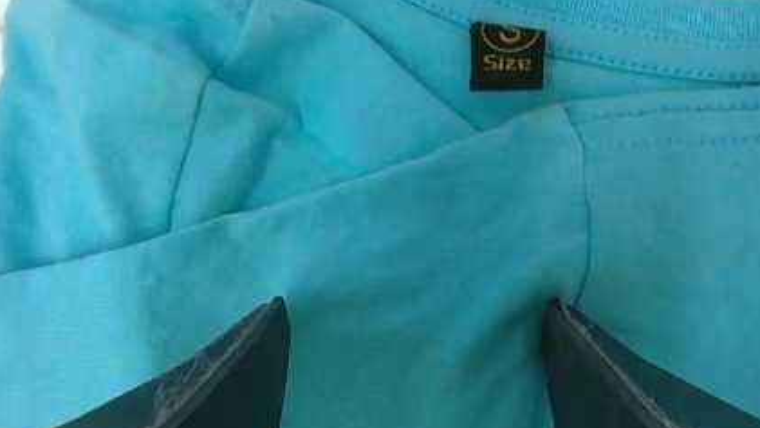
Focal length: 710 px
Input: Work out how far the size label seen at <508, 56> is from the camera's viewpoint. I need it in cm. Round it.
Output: 16 cm
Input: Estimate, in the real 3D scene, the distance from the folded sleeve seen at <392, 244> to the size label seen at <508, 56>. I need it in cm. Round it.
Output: 5 cm
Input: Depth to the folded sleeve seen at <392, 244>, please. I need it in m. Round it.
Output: 0.15 m
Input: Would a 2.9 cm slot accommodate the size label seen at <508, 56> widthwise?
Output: yes
